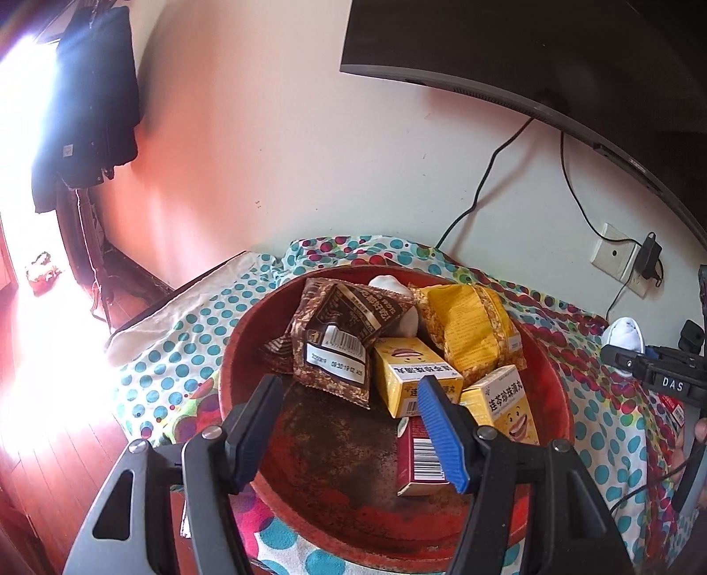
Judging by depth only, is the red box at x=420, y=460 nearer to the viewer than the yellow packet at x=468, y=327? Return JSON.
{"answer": true}
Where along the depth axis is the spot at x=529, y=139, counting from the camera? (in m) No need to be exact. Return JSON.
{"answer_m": 0.31}
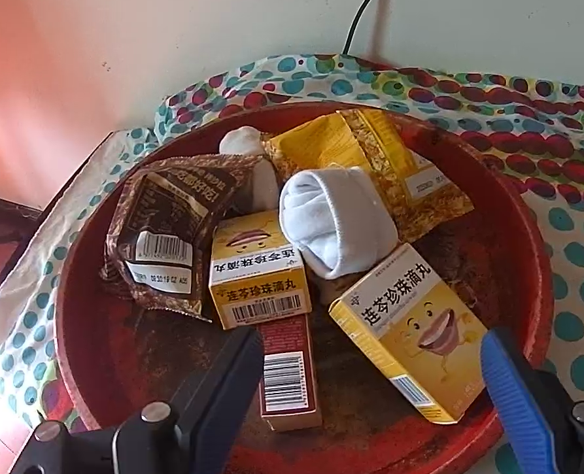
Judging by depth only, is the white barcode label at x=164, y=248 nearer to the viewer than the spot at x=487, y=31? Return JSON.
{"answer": true}
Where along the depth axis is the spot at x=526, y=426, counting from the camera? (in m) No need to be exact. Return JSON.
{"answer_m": 0.07}
